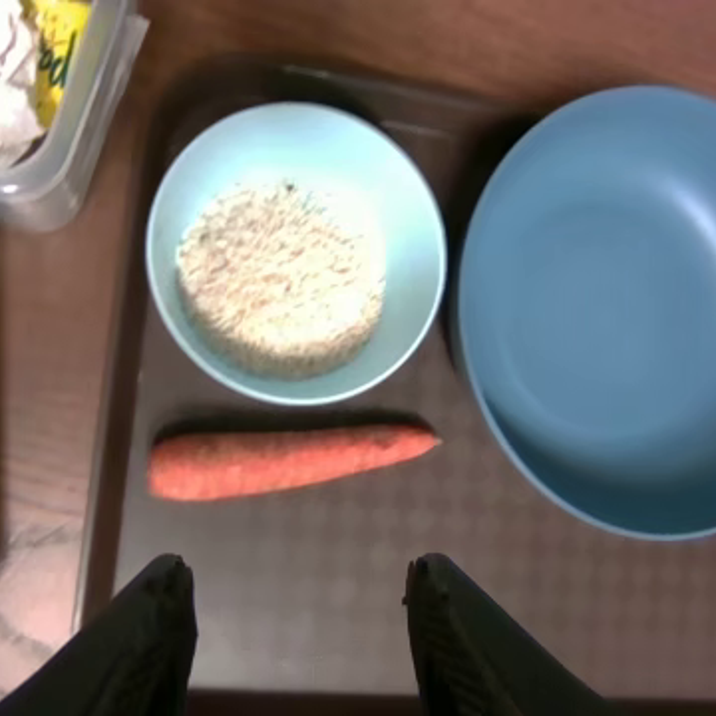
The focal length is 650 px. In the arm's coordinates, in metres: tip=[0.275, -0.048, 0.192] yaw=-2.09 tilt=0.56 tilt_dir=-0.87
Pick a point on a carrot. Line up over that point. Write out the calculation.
Carrot: at (207, 466)
Spot straight below the gripper: (203, 467)
Error right in the image ≈ 0.002 m
Error up in the image ≈ 0.001 m
Image right, in the arm's axes = (cos(yaw), sin(yaw)) = (cos(-2.09), sin(-2.09)) = (-0.496, -0.868)
Image up, in the arm's axes = (-sin(yaw), cos(yaw)) = (0.868, -0.496)
Move = error right × image right + error up × image up = 0.002 × (-0.496, -0.868) + 0.001 × (0.868, -0.496) = (0.000, -0.002) m
Goal = tip + move = (0.275, -0.048) + (0.000, -0.002) = (0.275, -0.050) m
Distance to move = √(0.000² + (-0.002)²) = 0.002 m
Lined up before moving (within 0.02 m)? 0.002 < 0.02, so yes
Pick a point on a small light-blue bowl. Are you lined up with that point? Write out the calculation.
Small light-blue bowl: at (297, 142)
Spot straight below the gripper: (203, 467)
Error right in the image ≈ 0.036 m
Error up in the image ≈ 0.137 m
Image right, in the arm's axes = (cos(yaw), sin(yaw)) = (cos(-2.09), sin(-2.09)) = (-0.496, -0.868)
Image up, in the arm's axes = (-sin(yaw), cos(yaw)) = (0.868, -0.496)
Move = error right × image right + error up × image up = 0.036 × (-0.496, -0.868) + 0.137 × (0.868, -0.496) = (0.101, -0.099) m
Goal = tip + move = (0.275, -0.048) + (0.101, -0.099) = (0.376, -0.147) m
Distance to move = √(0.101² + (-0.099)²) = 0.141 m
Lined up (within 0.02 m)? 0.141 ≥ 0.02, so no
